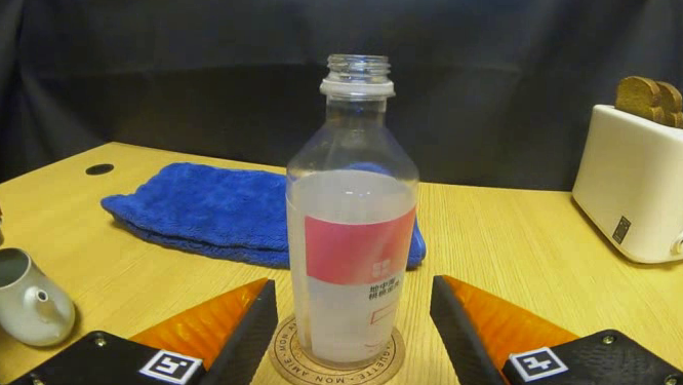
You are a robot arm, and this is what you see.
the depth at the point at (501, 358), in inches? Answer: about 3.2 in
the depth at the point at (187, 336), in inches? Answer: about 3.8 in
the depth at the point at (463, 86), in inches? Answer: about 16.3 in
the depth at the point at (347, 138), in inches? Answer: about 4.9 in
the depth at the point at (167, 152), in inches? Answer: about 23.1 in
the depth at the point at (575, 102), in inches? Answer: about 14.9 in
